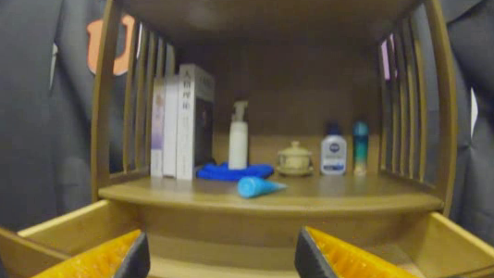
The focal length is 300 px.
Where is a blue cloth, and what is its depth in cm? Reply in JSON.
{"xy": [213, 170], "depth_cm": 61.8}
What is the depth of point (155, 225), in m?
0.51
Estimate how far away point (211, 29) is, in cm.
63.8
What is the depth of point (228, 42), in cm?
72.8
